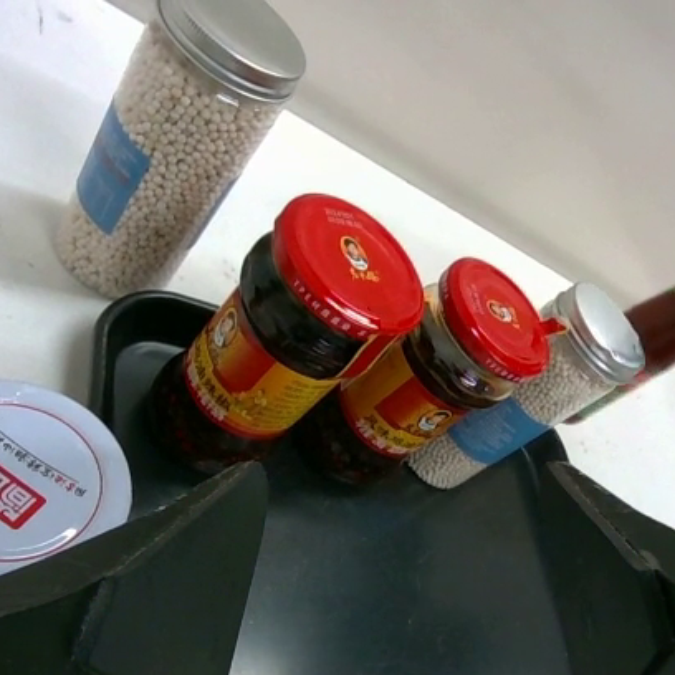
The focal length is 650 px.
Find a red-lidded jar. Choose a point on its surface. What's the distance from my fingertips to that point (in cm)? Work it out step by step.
Where the fingertips would meet: at (400, 478), depth: about 14.9 cm
Red-lidded jar: at (328, 293), depth: about 22.3 cm
Forward = object depth - fingertip depth = 22.3 - 14.9 = 7.4 cm
Right of the fingertips: about -2.7 cm
Down from the fingertips: about -5.6 cm
Straight-line distance = sqrt(forward^2 + right^2 + down^2) = sqrt(7.4^2 + (-2.7)^2 + (-5.6)^2) = 9.7 cm
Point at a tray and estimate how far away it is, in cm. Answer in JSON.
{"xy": [397, 665], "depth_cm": 33.0}
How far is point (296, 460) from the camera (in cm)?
35.4
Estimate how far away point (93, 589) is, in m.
0.077
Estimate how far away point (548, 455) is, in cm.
49.8
